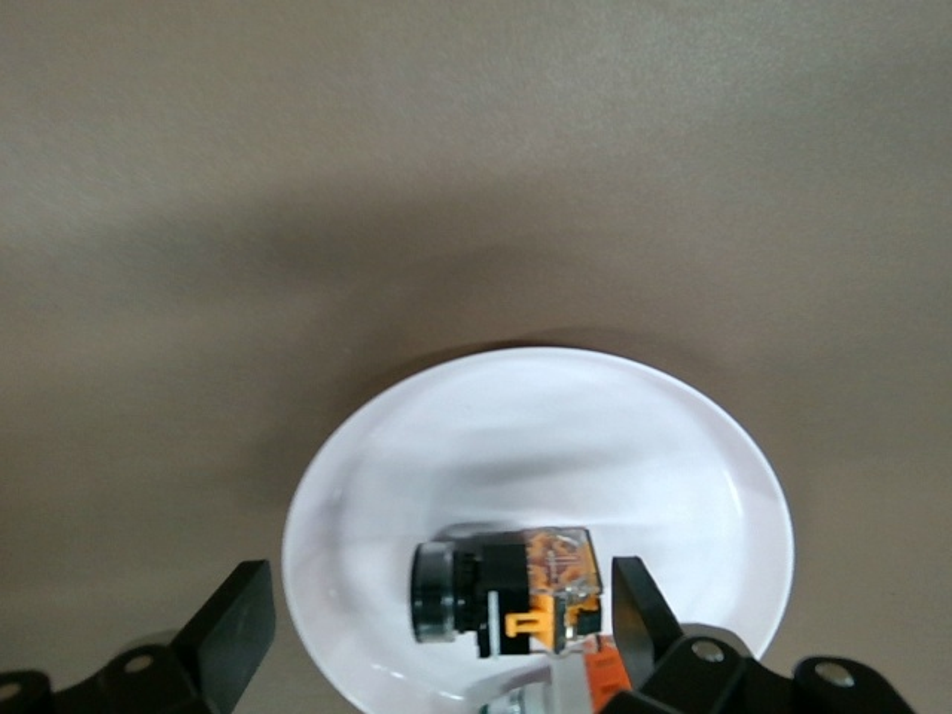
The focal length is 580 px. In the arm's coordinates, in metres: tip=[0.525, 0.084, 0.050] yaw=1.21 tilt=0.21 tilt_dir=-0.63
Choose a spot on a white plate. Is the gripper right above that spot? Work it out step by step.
White plate: at (530, 435)
Going straight down, the gripper lands at: (456, 475)
Offset right in the picture ≈ 0.027 m
Offset up in the picture ≈ 0.017 m
Picture right, in the arm's axes = (cos(yaw), sin(yaw)) = (cos(1.21), sin(1.21)) = (0.353, 0.936)
Picture up, in the arm's axes = (-sin(yaw), cos(yaw)) = (-0.936, 0.353)
Move = offset right × picture right + offset up × picture up = 0.027 × (0.353, 0.936) + 0.017 × (-0.936, 0.353) = (-0.006, 0.031) m
Target = tip + move = (0.525, 0.084) + (-0.006, 0.031) = (0.519, 0.115) m
Length of the move = √((-0.006)² + 0.031²) = 0.032 m
Lined up (within 0.02 m)? 0.032 ≥ 0.02, so no
